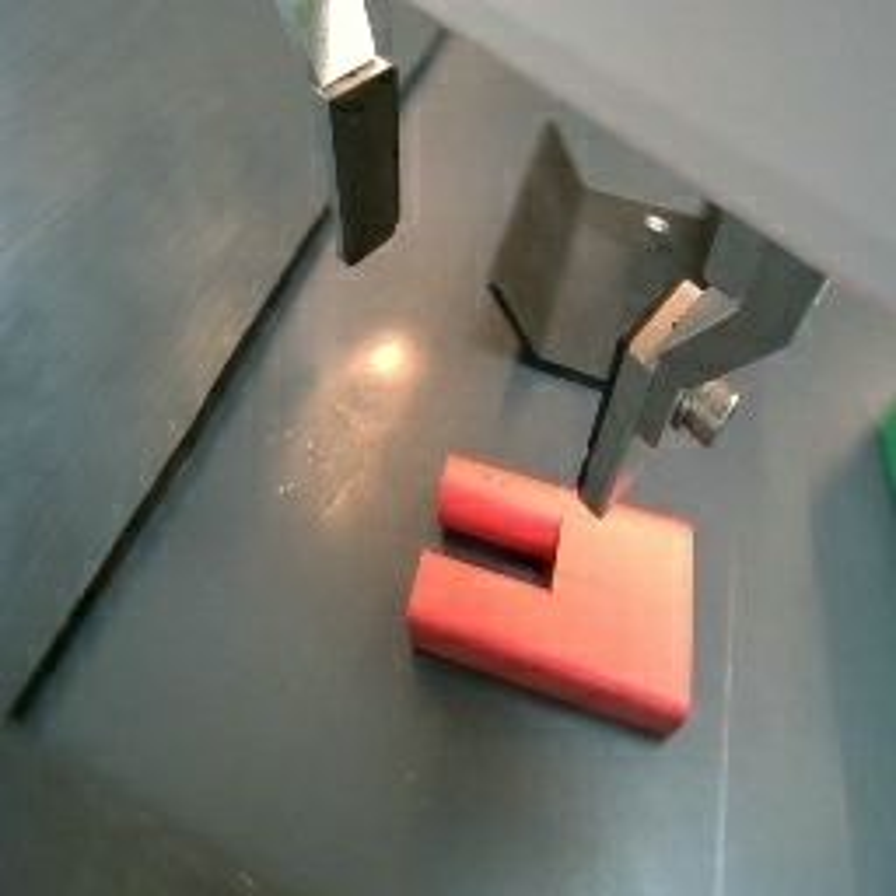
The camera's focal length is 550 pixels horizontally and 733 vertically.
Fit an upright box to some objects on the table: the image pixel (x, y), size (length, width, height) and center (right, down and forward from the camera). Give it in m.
red U-shaped block: [610, 635], [0.099, 0.059, 0.024], [0.040, 0.043, 0.215] m

